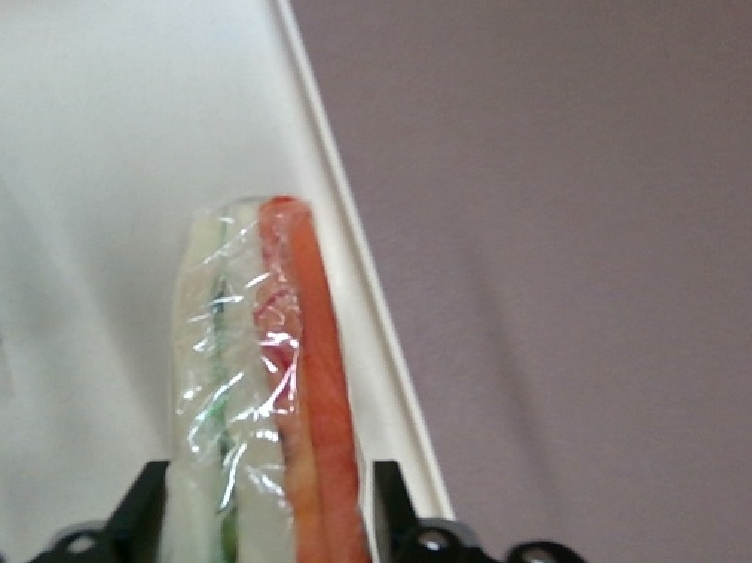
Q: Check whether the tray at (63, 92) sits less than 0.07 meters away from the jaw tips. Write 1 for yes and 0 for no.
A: 0
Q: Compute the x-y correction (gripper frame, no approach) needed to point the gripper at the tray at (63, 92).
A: 0.079 meters to the left, 0.115 meters up
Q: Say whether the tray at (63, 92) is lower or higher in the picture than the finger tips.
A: higher
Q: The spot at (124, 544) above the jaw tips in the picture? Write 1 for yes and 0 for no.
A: 0
